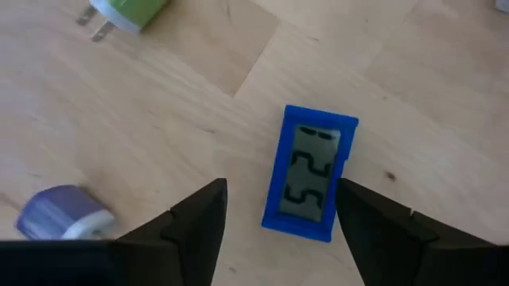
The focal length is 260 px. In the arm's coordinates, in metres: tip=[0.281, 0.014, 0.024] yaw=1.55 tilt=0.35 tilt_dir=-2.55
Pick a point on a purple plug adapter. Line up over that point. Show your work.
Purple plug adapter: pixel (57, 214)
Where the gripper would land: (285, 177)
Offset right in the picture ≈ -0.118 m
Offset up in the picture ≈ -0.021 m
Picture right, in the arm's axes = (cos(yaw), sin(yaw)) = (cos(1.55), sin(1.55)) = (0.021, 1.000)
Picture up, in the arm's axes = (-sin(yaw), cos(yaw)) = (-1.000, 0.021)
Move = offset right × picture right + offset up × picture up = -0.118 × (0.021, 1.000) + (-0.021) × (-1.000, 0.021) = (0.019, -0.118) m
Target = tip + move = (0.281, 0.014) + (0.019, -0.118) = (0.300, -0.104) m
Distance to move = √(0.019² + (-0.118)²) = 0.120 m
Lined up to begin with (within 0.02 m)? 0.120 ≥ 0.02, so no
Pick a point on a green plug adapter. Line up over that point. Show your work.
Green plug adapter: pixel (131, 12)
Where the gripper would land: (285, 177)
Offset right in the picture ≈ -0.079 m
Offset up in the picture ≈ 0.084 m
Picture right, in the arm's axes = (cos(yaw), sin(yaw)) = (cos(1.55), sin(1.55)) = (0.021, 1.000)
Picture up, in the arm's axes = (-sin(yaw), cos(yaw)) = (-1.000, 0.021)
Move = offset right × picture right + offset up × picture up = -0.079 × (0.021, 1.000) + 0.084 × (-1.000, 0.021) = (-0.086, -0.077) m
Target = tip + move = (0.281, 0.014) + (-0.086, -0.077) = (0.195, -0.063) m
Distance to move = √((-0.086)² + (-0.077)²) = 0.115 m
Lined up to begin with (within 0.02 m)? 0.115 ≥ 0.02, so no
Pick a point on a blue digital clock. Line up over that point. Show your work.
Blue digital clock: pixel (309, 171)
Where the gripper would land: (285, 177)
Offset right in the picture ≈ 0.012 m
Offset up in the picture ≈ 0.003 m
Picture right, in the arm's axes = (cos(yaw), sin(yaw)) = (cos(1.55), sin(1.55)) = (0.021, 1.000)
Picture up, in the arm's axes = (-sin(yaw), cos(yaw)) = (-1.000, 0.021)
Move = offset right × picture right + offset up × picture up = 0.012 × (0.021, 1.000) + 0.003 × (-1.000, 0.021) = (-0.003, 0.012) m
Target = tip + move = (0.281, 0.014) + (-0.003, 0.012) = (0.278, 0.026) m
Distance to move = √((-0.003)² + 0.012²) = 0.012 m
Lined up to begin with (within 0.02 m)? 0.012 < 0.02, so yes
